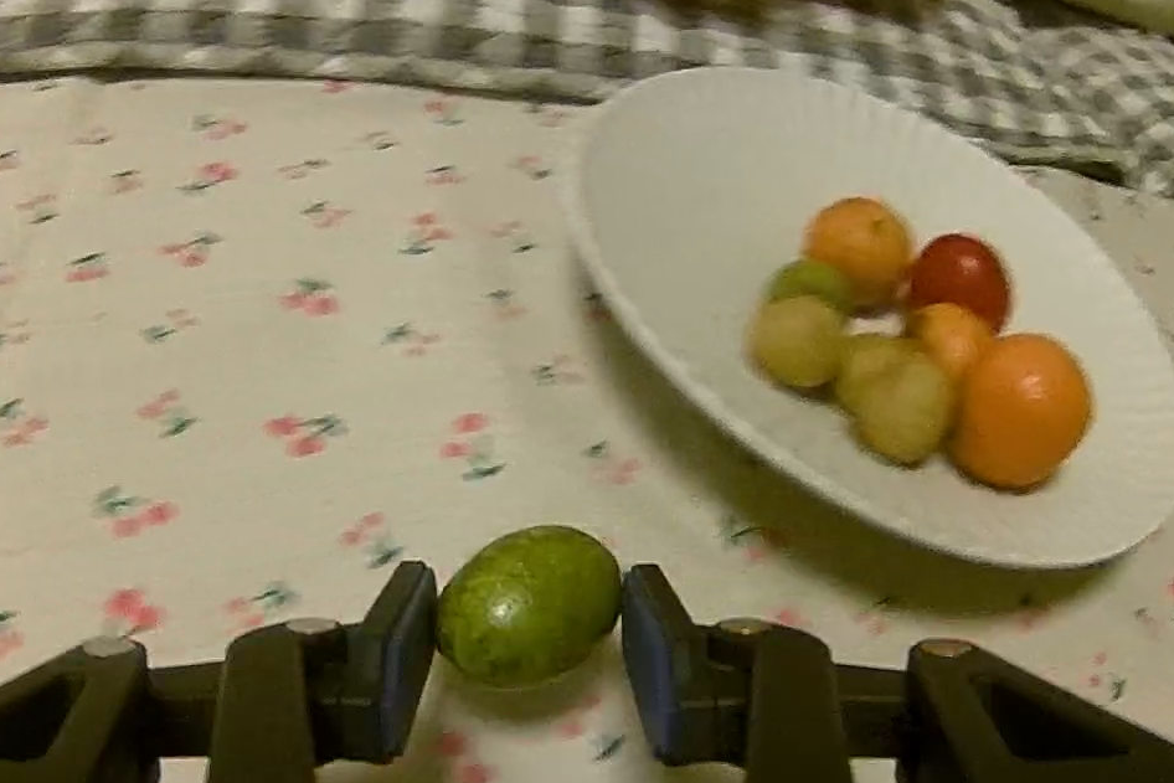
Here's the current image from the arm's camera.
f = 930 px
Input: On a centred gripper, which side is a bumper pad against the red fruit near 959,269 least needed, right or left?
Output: Left
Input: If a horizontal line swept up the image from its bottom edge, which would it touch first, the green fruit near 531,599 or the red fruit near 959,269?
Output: The green fruit
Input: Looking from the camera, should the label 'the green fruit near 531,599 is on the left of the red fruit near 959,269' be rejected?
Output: No
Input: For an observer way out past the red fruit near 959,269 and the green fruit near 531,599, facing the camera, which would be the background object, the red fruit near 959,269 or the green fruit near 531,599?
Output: The green fruit
